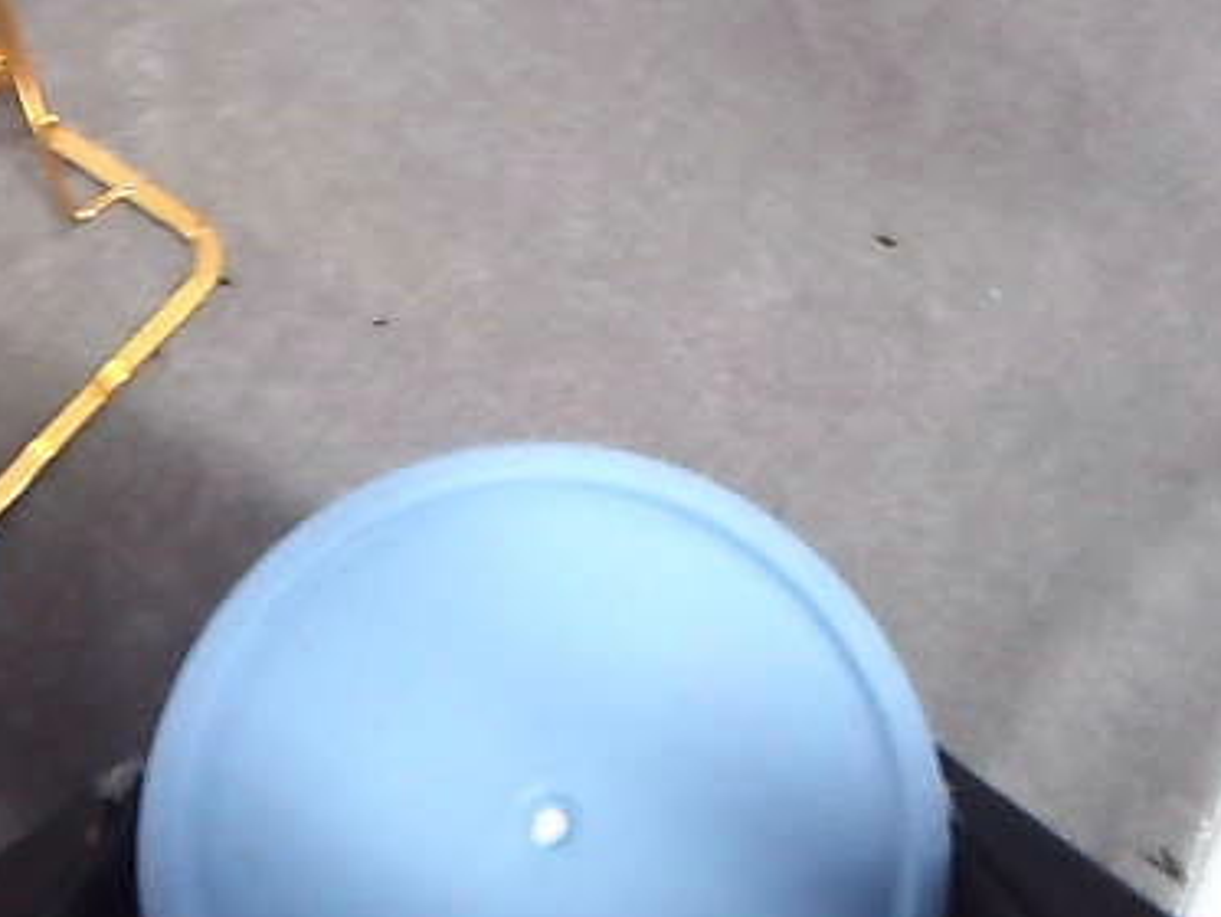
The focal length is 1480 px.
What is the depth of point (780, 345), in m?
0.364
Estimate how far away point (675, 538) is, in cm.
11.3
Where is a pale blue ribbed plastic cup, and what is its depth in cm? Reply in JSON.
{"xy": [545, 817], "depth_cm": 10.4}
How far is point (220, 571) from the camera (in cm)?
32.4
